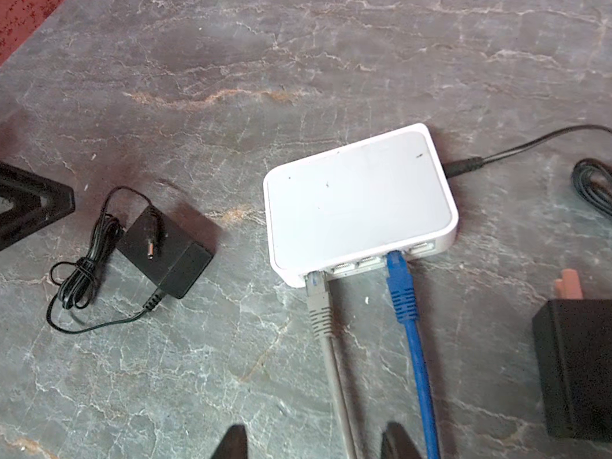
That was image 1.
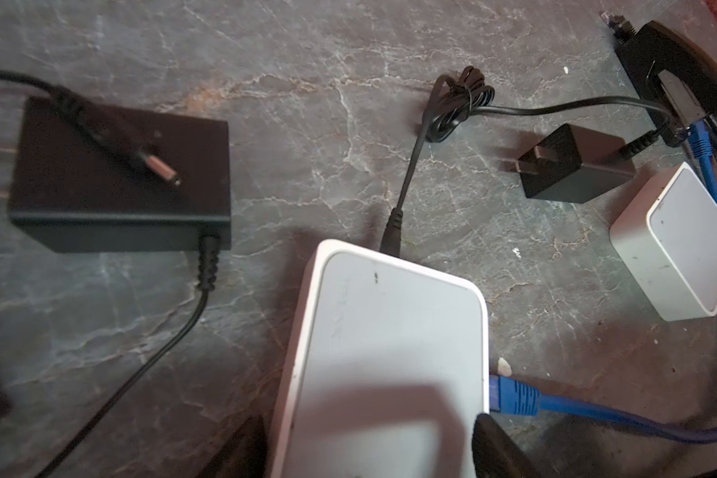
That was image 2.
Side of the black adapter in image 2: left.
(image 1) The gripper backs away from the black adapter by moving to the right.
